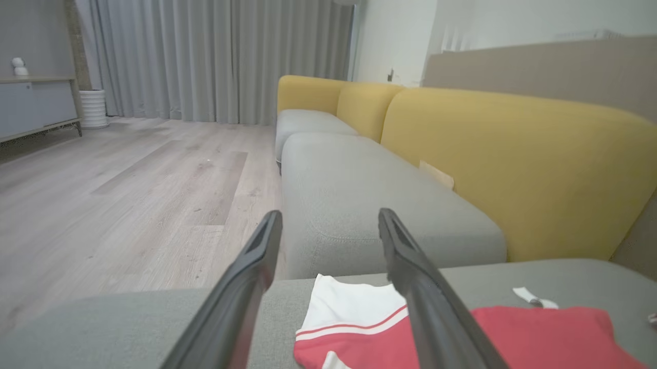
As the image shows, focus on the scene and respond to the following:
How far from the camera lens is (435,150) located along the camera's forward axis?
1.053 metres

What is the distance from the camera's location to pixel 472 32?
5.242ft

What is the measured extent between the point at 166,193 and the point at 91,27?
2850mm

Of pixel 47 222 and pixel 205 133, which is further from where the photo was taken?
pixel 205 133

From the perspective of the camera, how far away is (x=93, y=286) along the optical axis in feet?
2.459

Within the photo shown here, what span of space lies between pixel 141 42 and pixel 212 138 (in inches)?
62.35

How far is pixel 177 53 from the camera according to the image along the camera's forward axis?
291.9 centimetres

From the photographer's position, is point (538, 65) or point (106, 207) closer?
point (538, 65)

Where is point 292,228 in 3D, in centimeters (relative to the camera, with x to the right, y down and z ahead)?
(-9.7, 9.0, 68.0)

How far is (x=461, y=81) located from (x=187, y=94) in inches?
124.50

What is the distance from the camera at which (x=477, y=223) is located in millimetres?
667

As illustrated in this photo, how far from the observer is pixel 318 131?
1587mm

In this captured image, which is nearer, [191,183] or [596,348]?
[596,348]

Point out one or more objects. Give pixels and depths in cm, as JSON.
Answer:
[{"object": "grey seat", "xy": [369, 195], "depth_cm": 70.7}, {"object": "garment", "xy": [534, 336], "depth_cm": 29.3}]

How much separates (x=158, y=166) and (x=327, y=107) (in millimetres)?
1676

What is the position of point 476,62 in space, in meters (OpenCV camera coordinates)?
(0.741, -0.665, 1.226)

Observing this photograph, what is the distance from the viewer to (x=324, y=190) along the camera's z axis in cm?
72.4

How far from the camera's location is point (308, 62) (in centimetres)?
328.6
